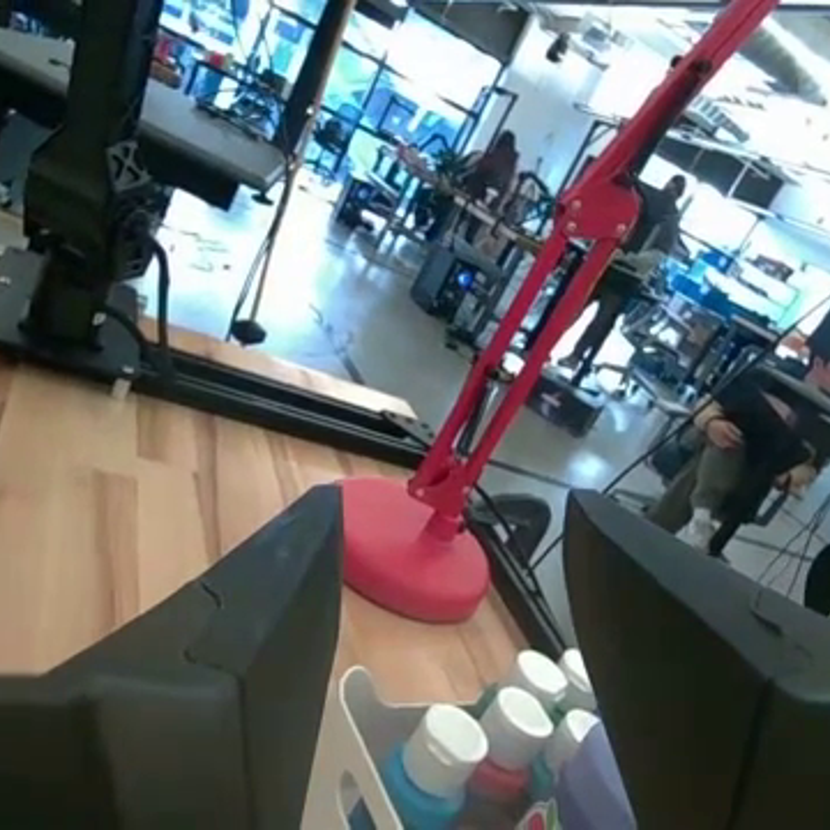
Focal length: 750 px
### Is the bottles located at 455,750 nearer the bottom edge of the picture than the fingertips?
yes

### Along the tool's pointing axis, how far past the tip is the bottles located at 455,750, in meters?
0.120

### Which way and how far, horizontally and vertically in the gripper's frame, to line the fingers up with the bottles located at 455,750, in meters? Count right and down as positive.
(0.012, 0.156)

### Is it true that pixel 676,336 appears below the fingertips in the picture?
no

